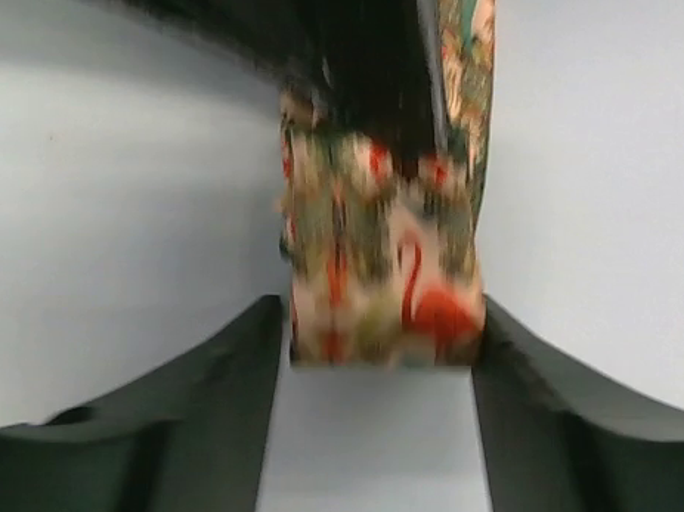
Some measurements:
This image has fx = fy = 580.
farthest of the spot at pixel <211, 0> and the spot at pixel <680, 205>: The spot at pixel <680, 205>.
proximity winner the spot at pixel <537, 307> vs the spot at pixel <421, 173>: The spot at pixel <421, 173>.
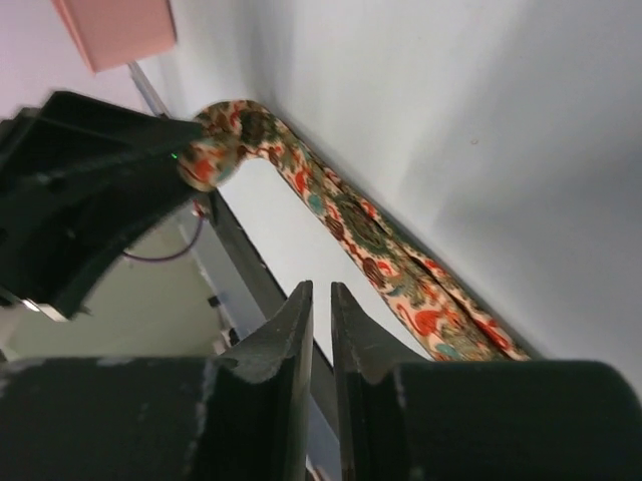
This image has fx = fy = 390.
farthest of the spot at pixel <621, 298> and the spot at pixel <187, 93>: The spot at pixel <187, 93>.
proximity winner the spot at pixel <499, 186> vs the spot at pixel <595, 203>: The spot at pixel <595, 203>.
